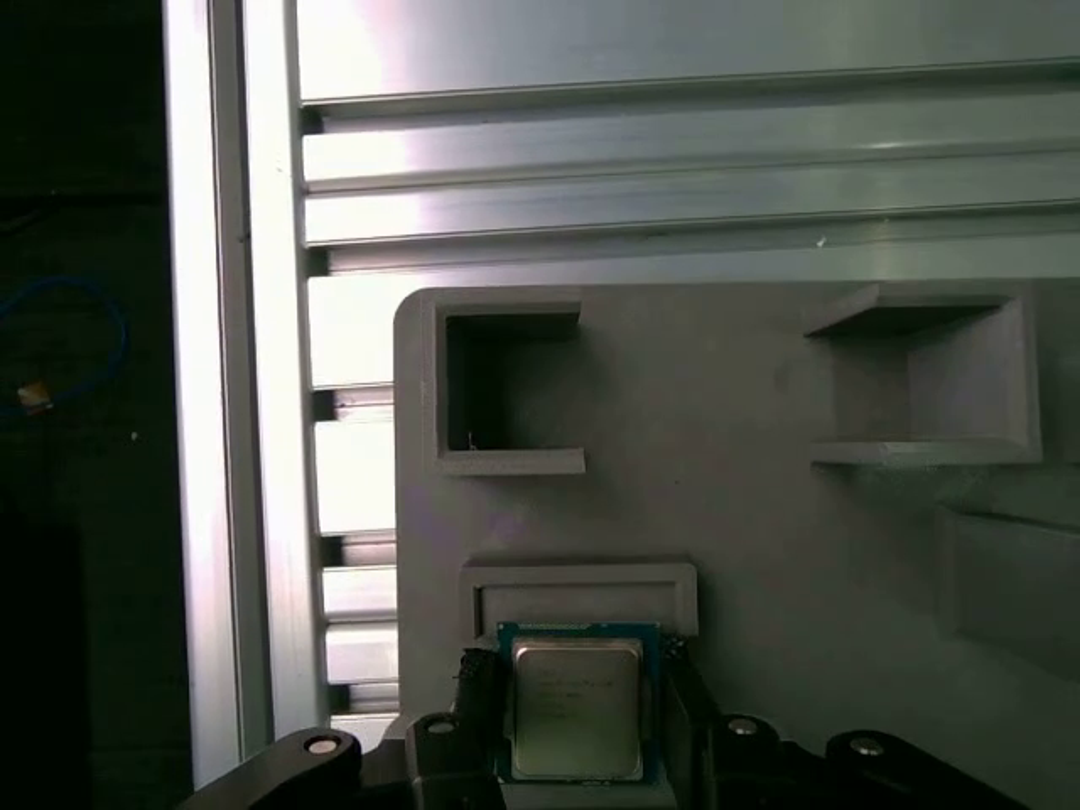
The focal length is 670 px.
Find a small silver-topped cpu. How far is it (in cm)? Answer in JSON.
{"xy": [576, 684], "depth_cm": 14.6}
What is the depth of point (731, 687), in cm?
17.3
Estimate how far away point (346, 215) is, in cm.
18.5
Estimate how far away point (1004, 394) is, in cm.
13.8
